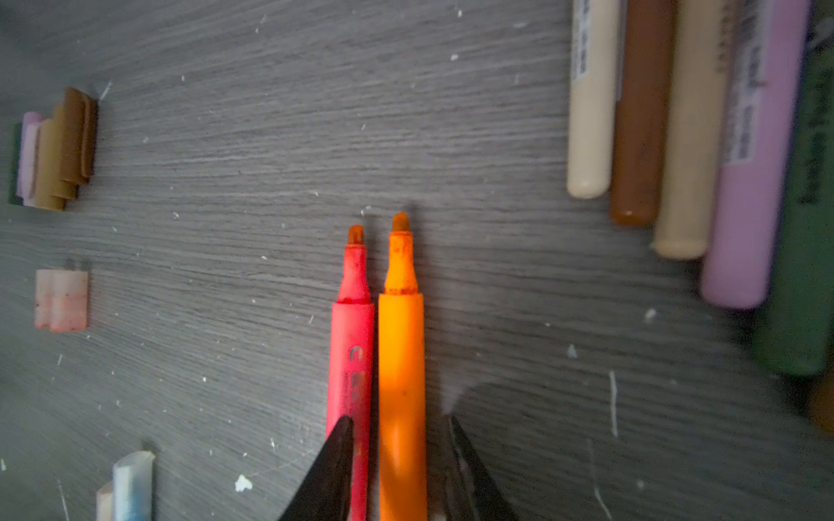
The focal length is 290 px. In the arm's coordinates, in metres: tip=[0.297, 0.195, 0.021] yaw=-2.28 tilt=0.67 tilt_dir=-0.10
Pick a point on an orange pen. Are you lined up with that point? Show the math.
Orange pen: at (401, 351)
Going straight down, the gripper lands at: (404, 429)
Offset right in the image ≈ 0.002 m
Offset up in the image ≈ 0.024 m
Image right, in the arm's axes = (cos(yaw), sin(yaw)) = (cos(-2.28), sin(-2.28)) = (-0.651, -0.759)
Image up, in the arm's axes = (-sin(yaw), cos(yaw)) = (0.759, -0.651)
Move = offset right × image right + offset up × image up = 0.002 × (-0.651, -0.759) + 0.024 × (0.759, -0.651) = (0.017, -0.017) m
Goal = tip + move = (0.297, 0.195) + (0.017, -0.017) = (0.314, 0.178) m
Length of the move = √(0.017² + (-0.017)²) = 0.024 m
Lined up (within 0.02 m)? 0.024 ≥ 0.02, so no
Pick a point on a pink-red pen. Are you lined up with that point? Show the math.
Pink-red pen: at (352, 361)
Going straight down, the gripper lands at: (404, 429)
Offset right in the image ≈ -0.016 m
Offset up in the image ≈ 0.019 m
Image right, in the arm's axes = (cos(yaw), sin(yaw)) = (cos(-2.28), sin(-2.28)) = (-0.651, -0.759)
Image up, in the arm's axes = (-sin(yaw), cos(yaw)) = (0.759, -0.651)
Move = offset right × image right + offset up × image up = -0.016 × (-0.651, -0.759) + 0.019 × (0.759, -0.651) = (0.025, 0.000) m
Goal = tip + move = (0.297, 0.195) + (0.025, 0.000) = (0.322, 0.195) m
Length of the move = √(0.025² + 0.000²) = 0.025 m
Lined up (within 0.02 m)? 0.025 ≥ 0.02, so no
